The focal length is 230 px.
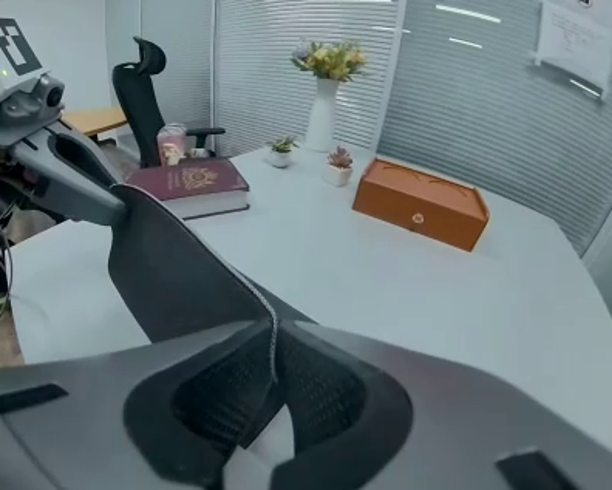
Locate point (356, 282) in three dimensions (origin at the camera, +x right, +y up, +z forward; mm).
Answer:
(67, -50, 315)

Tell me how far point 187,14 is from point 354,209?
174.8cm

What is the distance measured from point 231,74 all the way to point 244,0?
1.427ft

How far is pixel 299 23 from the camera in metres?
0.789

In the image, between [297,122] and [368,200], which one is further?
[297,122]

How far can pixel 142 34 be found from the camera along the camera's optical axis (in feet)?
4.002

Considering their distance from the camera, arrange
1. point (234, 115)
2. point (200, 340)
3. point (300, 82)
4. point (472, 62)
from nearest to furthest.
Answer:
1. point (200, 340)
2. point (472, 62)
3. point (300, 82)
4. point (234, 115)

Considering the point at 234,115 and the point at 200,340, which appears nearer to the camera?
the point at 200,340

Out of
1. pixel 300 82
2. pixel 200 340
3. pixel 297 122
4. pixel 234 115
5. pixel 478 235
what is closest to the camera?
pixel 200 340

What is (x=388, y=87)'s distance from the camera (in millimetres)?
789

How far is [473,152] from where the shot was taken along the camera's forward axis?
2.593 ft

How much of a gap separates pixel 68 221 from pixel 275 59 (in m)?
1.150

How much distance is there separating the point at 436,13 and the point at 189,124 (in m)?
1.678

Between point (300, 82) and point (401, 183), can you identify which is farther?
point (300, 82)

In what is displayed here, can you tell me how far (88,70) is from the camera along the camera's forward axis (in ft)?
5.051

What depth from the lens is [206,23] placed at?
960 mm

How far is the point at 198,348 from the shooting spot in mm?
80

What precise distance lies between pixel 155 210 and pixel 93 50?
341.7 cm

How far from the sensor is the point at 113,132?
2302mm

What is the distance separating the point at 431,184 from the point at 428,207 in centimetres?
9.2

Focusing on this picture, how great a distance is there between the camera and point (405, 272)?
341 millimetres

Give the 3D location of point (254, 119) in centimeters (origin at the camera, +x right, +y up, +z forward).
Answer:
(-29.3, 72.1, 119.7)

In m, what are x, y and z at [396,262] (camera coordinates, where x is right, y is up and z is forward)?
(0.140, -0.028, 0.358)
